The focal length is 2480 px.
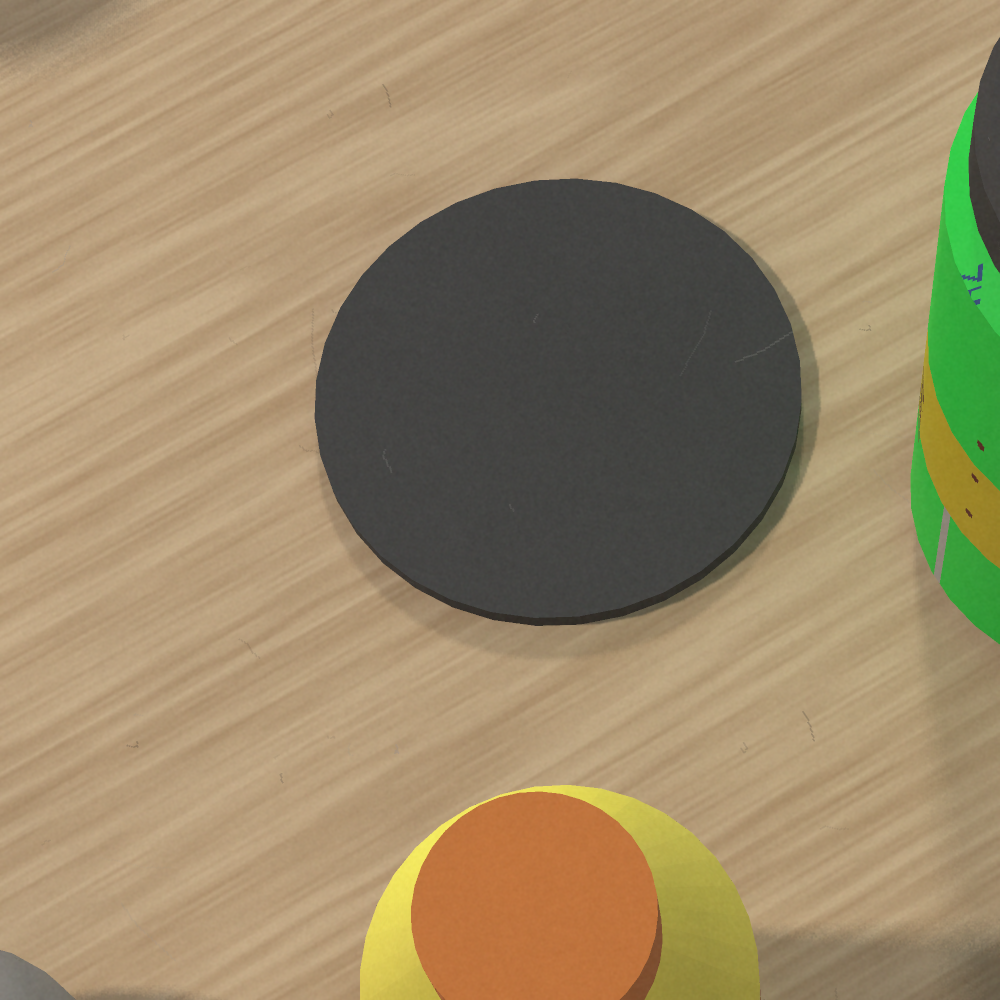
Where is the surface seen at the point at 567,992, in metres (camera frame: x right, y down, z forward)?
(0.008, 0.059, 0.295)

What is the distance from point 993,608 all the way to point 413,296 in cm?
12.5

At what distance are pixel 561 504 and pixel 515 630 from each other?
0.080 ft

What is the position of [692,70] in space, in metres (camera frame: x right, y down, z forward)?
(0.038, -0.084, 0.483)

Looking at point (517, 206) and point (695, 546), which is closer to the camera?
point (695, 546)

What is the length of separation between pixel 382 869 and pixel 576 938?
5.17 inches

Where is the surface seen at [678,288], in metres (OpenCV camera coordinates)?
(0.033, -0.039, 0.460)

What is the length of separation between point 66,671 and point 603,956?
176 mm

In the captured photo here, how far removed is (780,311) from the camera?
1.495 feet

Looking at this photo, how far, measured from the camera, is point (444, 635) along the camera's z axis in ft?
1.45

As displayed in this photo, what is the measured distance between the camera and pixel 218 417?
1.520 feet

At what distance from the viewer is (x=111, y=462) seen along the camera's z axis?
18.18 inches

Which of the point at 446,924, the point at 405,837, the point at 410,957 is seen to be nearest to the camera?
the point at 446,924

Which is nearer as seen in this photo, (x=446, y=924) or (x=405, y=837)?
(x=446, y=924)

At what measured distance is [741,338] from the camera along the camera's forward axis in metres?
0.45

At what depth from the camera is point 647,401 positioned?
0.45 meters

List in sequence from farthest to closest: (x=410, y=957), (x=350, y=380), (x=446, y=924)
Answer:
(x=350, y=380) > (x=410, y=957) > (x=446, y=924)

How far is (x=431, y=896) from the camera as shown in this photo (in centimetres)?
30.1

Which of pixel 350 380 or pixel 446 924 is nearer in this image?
pixel 446 924

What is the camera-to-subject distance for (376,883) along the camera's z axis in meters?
0.42

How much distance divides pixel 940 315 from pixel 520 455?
0.351 feet

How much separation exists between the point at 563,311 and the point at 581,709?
7.7cm

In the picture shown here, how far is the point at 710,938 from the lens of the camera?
1.056 ft
